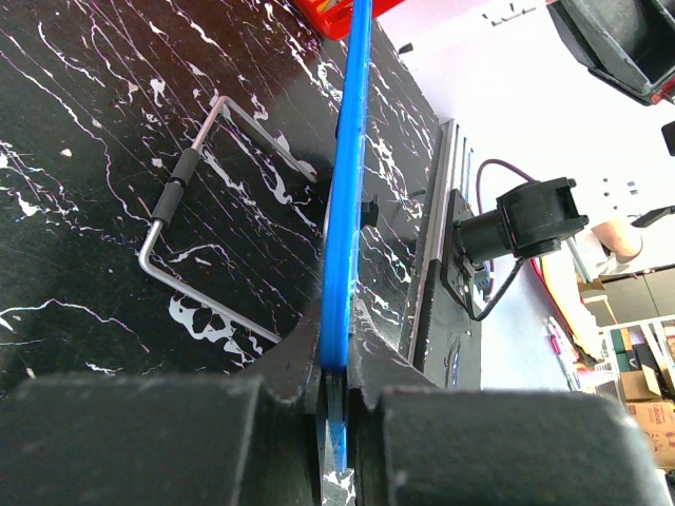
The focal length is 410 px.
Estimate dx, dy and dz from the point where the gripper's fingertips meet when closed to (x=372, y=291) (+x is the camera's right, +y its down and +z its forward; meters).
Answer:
(0.033, 0.013, 0.235)

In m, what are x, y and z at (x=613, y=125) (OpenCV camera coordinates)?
(0.480, -0.229, 0.711)

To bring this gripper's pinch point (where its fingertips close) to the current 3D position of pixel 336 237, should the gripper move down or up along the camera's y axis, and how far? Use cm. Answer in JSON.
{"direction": "up", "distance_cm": 2.4}

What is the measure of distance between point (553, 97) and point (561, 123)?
5.6 centimetres

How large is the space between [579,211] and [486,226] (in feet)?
0.352

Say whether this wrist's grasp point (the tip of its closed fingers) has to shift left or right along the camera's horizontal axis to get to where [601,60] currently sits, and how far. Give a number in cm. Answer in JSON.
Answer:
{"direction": "right", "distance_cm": 13.4}

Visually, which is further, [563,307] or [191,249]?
[563,307]

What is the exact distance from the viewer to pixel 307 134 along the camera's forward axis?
384mm

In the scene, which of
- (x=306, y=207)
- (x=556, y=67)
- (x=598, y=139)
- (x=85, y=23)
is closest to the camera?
(x=85, y=23)

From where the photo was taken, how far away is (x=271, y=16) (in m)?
0.394

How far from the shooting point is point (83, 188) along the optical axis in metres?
0.212

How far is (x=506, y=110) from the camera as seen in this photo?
727 millimetres

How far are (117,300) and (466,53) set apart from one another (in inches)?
26.38

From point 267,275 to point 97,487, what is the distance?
10.42 inches

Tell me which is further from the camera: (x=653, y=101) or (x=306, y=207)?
(x=306, y=207)

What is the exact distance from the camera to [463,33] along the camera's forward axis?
18.8 centimetres

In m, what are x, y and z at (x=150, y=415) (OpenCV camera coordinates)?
(-0.015, 0.013, 0.033)

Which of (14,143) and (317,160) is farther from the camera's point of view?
(317,160)

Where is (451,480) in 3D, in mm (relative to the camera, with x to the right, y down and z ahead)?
(9, 18, 32)

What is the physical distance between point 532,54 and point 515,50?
0.028 m

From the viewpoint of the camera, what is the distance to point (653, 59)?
7.73 inches

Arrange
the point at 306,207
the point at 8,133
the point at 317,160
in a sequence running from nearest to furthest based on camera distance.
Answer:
the point at 8,133 < the point at 306,207 < the point at 317,160

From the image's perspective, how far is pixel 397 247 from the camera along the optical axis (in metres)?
0.448

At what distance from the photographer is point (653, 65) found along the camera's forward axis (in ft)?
0.645

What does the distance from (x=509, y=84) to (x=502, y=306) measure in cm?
37.6

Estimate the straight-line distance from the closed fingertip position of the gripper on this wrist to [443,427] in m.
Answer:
0.114

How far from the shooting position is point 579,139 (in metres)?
0.742
